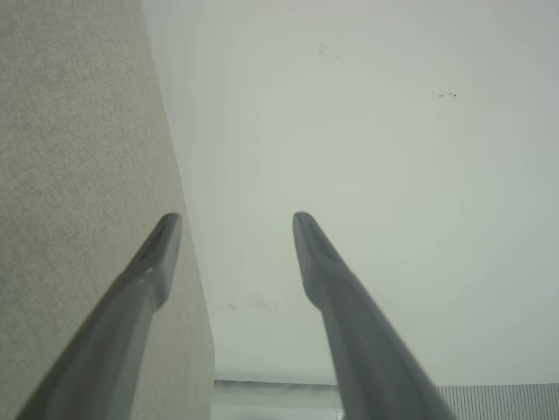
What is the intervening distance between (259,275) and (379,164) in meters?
0.461

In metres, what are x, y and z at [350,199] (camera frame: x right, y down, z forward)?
(0.173, -0.027, 0.728)

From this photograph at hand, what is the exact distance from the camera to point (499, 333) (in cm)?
106.2

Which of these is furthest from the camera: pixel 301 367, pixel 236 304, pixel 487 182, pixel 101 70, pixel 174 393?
pixel 301 367

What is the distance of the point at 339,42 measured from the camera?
0.527 metres

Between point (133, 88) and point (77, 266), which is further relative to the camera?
point (133, 88)

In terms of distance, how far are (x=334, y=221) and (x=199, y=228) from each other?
0.359 metres

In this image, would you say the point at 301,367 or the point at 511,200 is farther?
the point at 301,367

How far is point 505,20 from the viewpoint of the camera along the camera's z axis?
52.6cm

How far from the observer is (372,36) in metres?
0.527

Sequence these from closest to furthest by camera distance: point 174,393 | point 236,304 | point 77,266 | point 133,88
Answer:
point 77,266 → point 133,88 → point 174,393 → point 236,304

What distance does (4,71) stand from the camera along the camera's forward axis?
0.398 feet

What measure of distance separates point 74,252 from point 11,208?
0.055 m

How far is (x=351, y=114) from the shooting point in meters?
0.608

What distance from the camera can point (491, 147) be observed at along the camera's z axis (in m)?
0.671

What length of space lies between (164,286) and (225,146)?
57.7cm

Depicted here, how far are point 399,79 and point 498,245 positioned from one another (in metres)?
0.572

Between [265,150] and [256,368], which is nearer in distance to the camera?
[265,150]

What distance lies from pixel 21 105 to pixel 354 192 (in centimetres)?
66.5

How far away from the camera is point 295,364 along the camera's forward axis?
3.830 feet

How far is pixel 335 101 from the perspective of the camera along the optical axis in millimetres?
590

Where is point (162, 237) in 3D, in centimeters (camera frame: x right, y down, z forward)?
(-3.9, 0.9, 9.0)

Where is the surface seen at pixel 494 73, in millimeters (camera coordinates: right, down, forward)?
(420, -268, 580)
